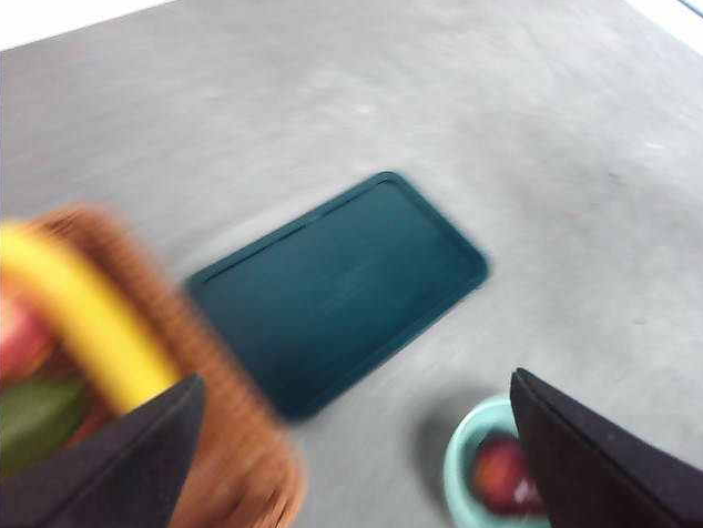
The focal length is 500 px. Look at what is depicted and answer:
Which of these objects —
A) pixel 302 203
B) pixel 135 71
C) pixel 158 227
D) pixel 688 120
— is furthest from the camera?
pixel 688 120

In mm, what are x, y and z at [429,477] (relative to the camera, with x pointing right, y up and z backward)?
(62, -169, -399)

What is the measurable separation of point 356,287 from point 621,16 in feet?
2.206

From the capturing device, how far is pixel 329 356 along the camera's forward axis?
0.430 metres

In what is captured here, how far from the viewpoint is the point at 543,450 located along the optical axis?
0.338ft

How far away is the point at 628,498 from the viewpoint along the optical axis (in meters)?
0.076

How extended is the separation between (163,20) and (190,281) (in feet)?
1.198

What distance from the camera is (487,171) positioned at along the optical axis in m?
0.577

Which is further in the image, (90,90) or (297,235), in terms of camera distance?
(90,90)

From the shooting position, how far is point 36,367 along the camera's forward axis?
368 mm

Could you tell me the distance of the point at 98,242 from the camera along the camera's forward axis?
0.404m

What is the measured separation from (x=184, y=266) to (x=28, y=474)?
0.387 metres

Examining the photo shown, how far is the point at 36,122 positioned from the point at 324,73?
1.028ft

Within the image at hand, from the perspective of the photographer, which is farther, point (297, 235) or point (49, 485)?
point (297, 235)

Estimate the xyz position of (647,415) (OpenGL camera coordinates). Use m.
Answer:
(0.268, -0.137, -0.454)

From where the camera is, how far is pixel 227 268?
1.495 feet

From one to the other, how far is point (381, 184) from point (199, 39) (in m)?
0.291

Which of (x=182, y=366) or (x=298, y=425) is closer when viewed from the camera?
(x=182, y=366)

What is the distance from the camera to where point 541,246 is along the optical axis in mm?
533

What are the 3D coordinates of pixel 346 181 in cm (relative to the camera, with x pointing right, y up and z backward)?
(-0.5, 8.8, -53.5)

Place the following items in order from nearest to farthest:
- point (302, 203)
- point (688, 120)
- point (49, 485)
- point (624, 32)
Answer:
point (49, 485), point (302, 203), point (688, 120), point (624, 32)

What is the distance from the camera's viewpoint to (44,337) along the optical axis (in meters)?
0.365

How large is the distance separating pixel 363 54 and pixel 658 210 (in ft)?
1.327
